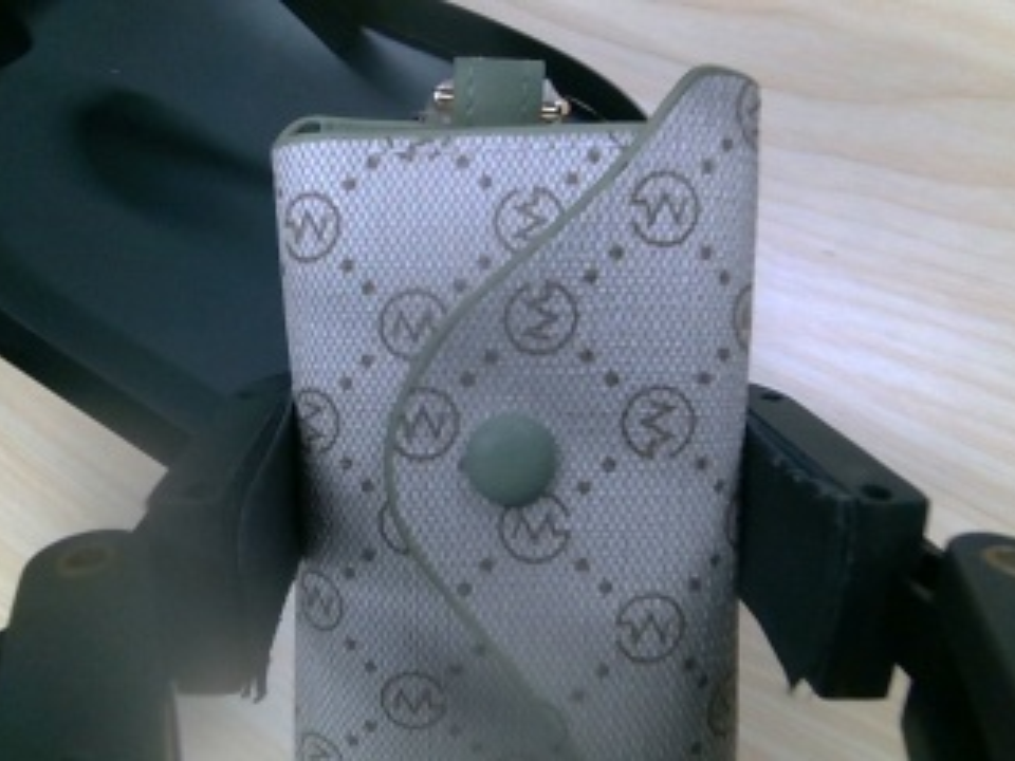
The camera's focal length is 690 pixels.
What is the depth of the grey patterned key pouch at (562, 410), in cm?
8.2
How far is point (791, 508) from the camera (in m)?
0.075
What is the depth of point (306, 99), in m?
0.223
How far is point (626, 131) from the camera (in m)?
0.074
